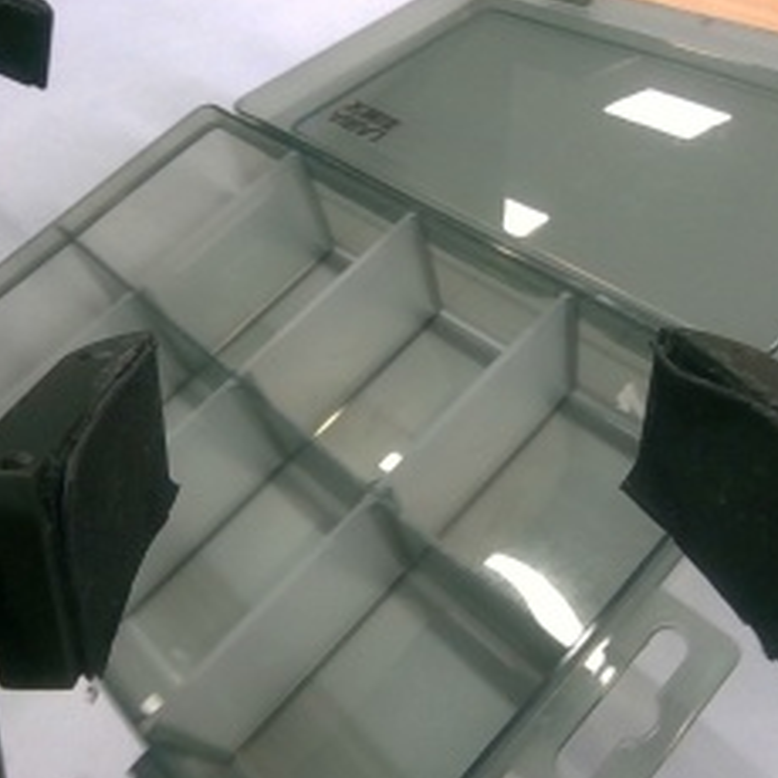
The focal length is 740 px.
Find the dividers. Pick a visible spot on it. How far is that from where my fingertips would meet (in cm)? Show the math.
Where the fingertips would meet: pixel (408, 438), depth: about 11.2 cm
Dividers: pixel (346, 323), depth: about 19.4 cm
Ahead = object depth - fingertip depth = 19.4 - 11.2 = 8.2 cm
Right of the fingertips: about -1.0 cm
Down from the fingertips: about -2.6 cm
Total distance = sqrt(ahead^2 + right^2 + down^2) = sqrt(8.2^2 + (-1.0)^2 + (-2.6)^2) = 8.7 cm
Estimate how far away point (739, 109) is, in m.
0.23
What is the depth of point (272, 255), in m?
0.23
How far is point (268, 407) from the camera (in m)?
0.18
